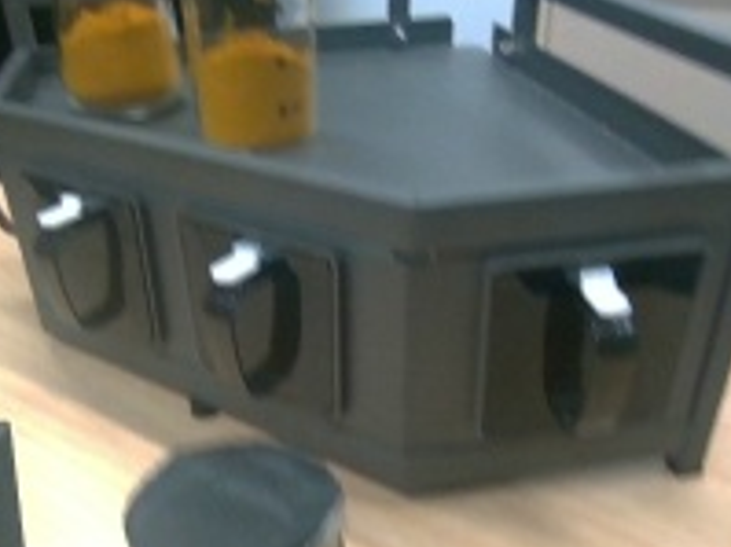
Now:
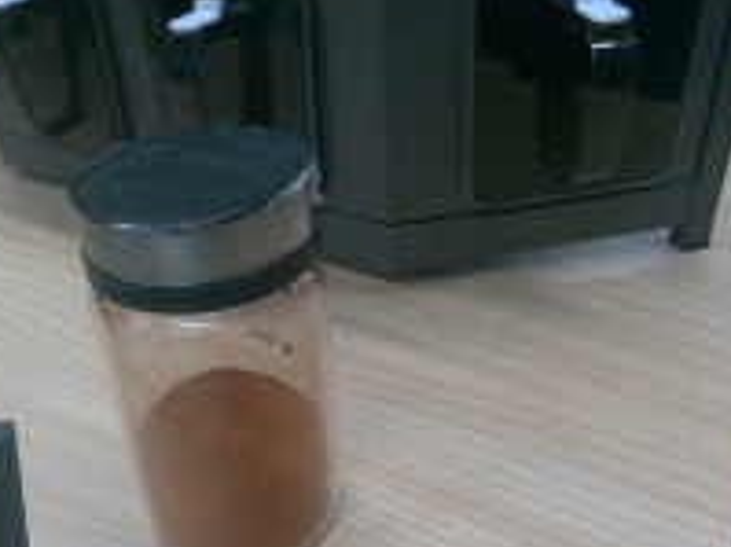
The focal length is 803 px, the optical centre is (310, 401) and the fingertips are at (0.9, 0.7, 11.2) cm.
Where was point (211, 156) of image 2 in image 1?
[250, 485]
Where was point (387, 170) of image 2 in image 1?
[405, 412]
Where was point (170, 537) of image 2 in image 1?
out of view
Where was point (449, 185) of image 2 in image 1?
[462, 426]
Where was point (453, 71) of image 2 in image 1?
[469, 337]
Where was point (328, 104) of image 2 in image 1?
[353, 351]
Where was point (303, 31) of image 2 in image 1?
[333, 291]
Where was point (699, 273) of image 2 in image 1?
[692, 506]
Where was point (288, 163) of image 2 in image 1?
[317, 500]
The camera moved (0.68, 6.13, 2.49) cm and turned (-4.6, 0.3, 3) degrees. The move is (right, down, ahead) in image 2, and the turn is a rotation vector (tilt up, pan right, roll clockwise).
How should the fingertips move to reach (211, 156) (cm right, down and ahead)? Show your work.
In image 1: (250, 485)
Lens distortion: small
With the camera's turn undone = (250, 485) rotated by (4.6, -0.3, -3) degrees = (249, 423)
Parallax in y = 423 - 156 = 267 px
Pixels from centre = 423 - 401 = 22 px
Depth = (focal length * move down - pixels from centre * move ahead) / parallax = (803 * 6.13 - 22 * 2.49) / 267 = (4922.39 - 54.78) / 267 = 4867.61 / 267 = 18.2 cm
Right of the camera = (x - centre x) * depth / focal length = (211 - 310) * 18.2 / 803 = -2.2 cm
Down from the camera = (y - centre y) * depth / focal length = (156 - 401) * 18.2 / 803 = -5.6 cm
Offset = (right, down, depth) - fingertips = (-2.2, -5.6, 18.2) - (0.9, 0.7, 11.2) = (-3.1, -6.3, 7.0) cm
Between the fingers? no
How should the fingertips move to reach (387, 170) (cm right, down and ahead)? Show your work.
In image 1: (405, 412)
Lens distortion: small
With the camera's turn undone = (405, 412) rotated by (4.6, -0.3, -3) degrees = (400, 343)
Parallax in y = 343 - 170 = 173 px
Pixels from centre = 343 - 401 = -58 px
Depth = (focal length * move down - pixels from centre * move ahead) / parallax = (803 * 6.13 - (-58) * 2.49) / 173 = (4922.39 - (-144.42)) / 173 = 5066.81 / 173 = 29.3 cm
Right of the camera = (x - centre x) * depth / focal length = (387 - 310) * 29.3 / 803 = 2.8 cm
Down from the camera = (y - centre y) * depth / focal length = (170 - 401) * 29.3 / 803 = -8.4 cm
Offset = (right, down, depth) - fingertips = (2.8, -8.4, 29.3) - (0.9, 0.7, 11.2) = (1.9, -9.1, 18.1) cm
Between the fingers? no
